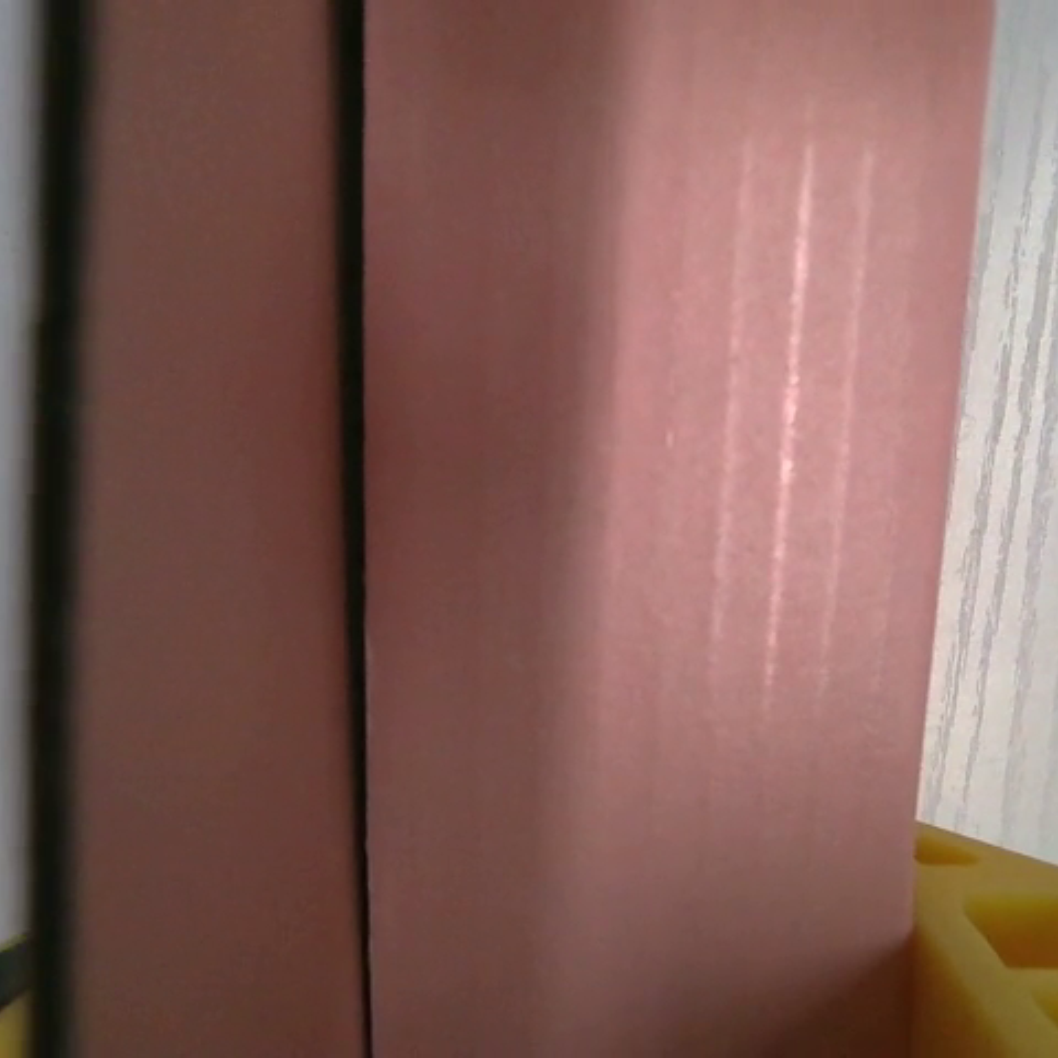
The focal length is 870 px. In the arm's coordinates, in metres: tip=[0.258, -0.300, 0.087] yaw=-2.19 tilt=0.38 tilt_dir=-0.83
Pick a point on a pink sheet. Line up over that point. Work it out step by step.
Pink sheet: at (671, 230)
Spot straight below the gripper: (654, 849)
Gap right in the image ~ -0.002 m
Gap up in the image ~ 0.058 m
Image right, in the arm's axes = (cos(yaw), sin(yaw)) = (cos(-2.19), sin(-2.19)) = (-0.580, -0.814)
Image up, in the arm's axes = (-sin(yaw), cos(yaw)) = (0.814, -0.580)
Move = gap right * image right + gap up * image up = -0.002 * (-0.580, -0.814) + 0.058 * (0.814, -0.580) = (0.048, -0.032) m
New position = tip + move = (0.258, -0.300) + (0.048, -0.032) = (0.306, -0.332) m
Distance to move = sqrt(0.048**2 + (-0.032)**2) = 0.058 m
Lined up before moving (within 0.02 m)? 0.058 >= 0.02, so no
